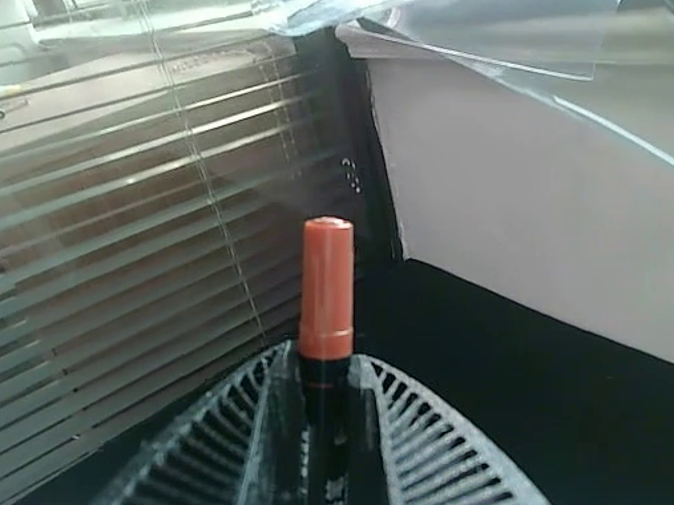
Q: Of the point at (468, 32) and the point at (497, 239), which is a longer way from the camera?
A: The point at (497, 239).
Q: Of the point at (412, 182) and the point at (649, 453), which is a longer way from the camera?
A: The point at (412, 182).
Q: How far away does the point at (360, 95) sit from the point where this was shot?
A: 65 centimeters.
